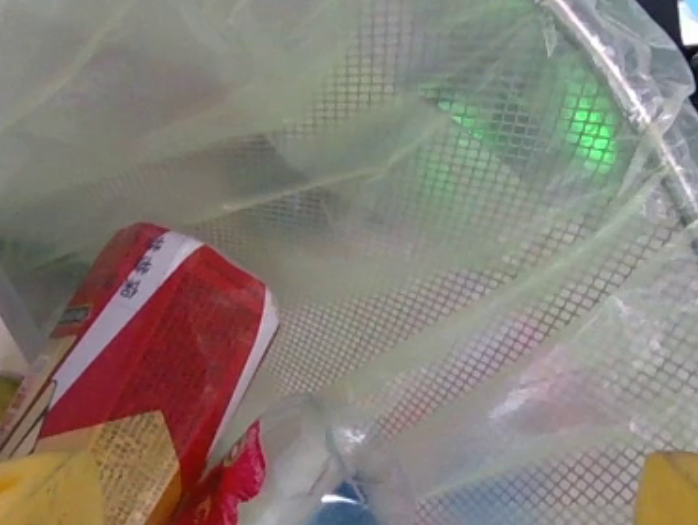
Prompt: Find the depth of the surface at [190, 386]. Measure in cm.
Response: It's 25.3 centimetres away.

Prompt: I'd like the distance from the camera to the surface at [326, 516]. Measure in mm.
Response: 245 millimetres, roughly.

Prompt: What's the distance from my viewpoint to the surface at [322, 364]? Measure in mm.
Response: 282 millimetres.

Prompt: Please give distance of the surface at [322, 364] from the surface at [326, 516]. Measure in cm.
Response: About 5.7 centimetres apart.

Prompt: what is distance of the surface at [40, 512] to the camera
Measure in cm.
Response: 8.0 centimetres or so.

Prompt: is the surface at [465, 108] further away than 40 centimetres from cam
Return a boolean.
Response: False

